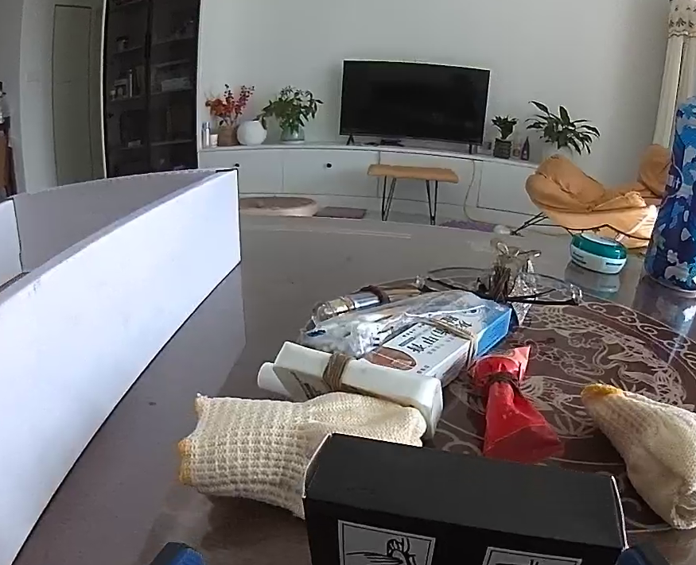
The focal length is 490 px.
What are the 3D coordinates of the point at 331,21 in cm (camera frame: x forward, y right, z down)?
(283.9, -15.1, -170.5)

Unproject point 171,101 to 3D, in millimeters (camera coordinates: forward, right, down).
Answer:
(3114, -1225, -1315)

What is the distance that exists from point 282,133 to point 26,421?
10.102 feet

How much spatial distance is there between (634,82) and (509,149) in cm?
94.7

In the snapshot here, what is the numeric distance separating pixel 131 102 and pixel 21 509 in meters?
3.616

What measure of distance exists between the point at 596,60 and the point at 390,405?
10.228 ft

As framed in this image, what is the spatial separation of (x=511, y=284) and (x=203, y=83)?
3.171 meters

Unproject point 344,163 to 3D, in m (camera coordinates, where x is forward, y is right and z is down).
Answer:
(2.924, -0.036, -0.730)

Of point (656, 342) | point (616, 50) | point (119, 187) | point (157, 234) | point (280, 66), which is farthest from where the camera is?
point (280, 66)

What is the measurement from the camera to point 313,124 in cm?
308.0

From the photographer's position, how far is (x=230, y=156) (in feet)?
10.101

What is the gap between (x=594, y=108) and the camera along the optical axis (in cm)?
263.0

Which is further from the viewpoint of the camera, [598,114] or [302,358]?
[598,114]

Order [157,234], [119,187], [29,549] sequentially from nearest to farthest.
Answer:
[29,549]
[157,234]
[119,187]

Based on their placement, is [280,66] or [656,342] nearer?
[656,342]

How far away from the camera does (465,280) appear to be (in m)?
0.474

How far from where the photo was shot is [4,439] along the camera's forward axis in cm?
17.1

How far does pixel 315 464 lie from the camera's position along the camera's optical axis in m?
0.146

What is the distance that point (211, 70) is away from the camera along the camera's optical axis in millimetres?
3017

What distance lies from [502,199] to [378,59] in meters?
1.165

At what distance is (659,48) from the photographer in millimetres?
2386

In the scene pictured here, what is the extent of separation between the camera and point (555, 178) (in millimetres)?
2112

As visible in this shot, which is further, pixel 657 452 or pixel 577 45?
pixel 577 45
